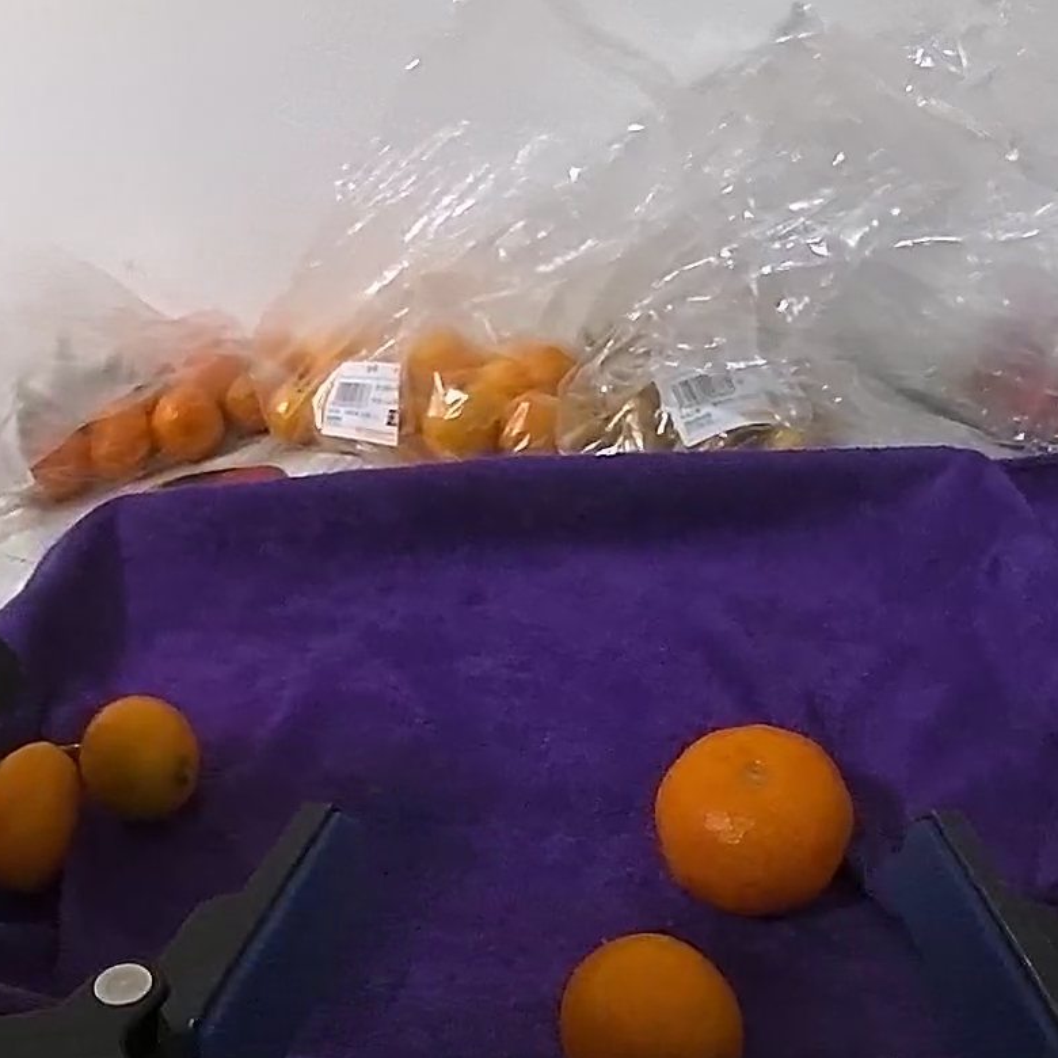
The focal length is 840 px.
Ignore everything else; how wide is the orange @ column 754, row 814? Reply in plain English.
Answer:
Roughly 0.040 m.
